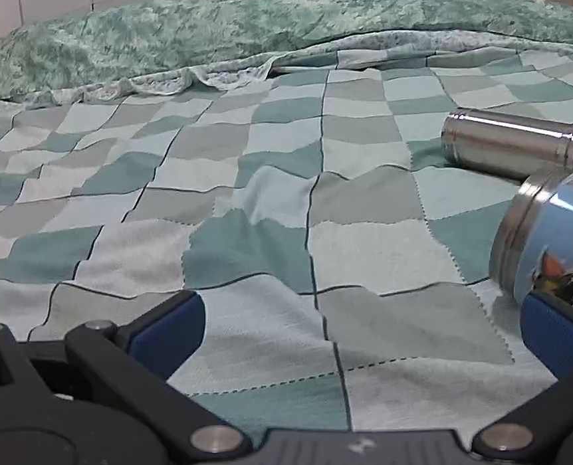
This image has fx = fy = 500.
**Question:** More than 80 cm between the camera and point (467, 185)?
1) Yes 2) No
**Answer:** 2

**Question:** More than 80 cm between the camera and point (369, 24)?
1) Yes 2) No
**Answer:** 1

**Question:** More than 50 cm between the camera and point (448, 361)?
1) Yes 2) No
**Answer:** 2

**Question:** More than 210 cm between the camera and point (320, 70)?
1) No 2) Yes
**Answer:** 1

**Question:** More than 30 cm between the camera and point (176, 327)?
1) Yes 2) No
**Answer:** 2

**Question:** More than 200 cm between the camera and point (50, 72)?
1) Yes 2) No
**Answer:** 2

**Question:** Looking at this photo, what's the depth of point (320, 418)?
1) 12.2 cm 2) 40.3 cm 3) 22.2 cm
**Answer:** 3

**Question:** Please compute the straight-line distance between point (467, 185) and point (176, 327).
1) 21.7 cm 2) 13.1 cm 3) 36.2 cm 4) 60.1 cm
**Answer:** 3

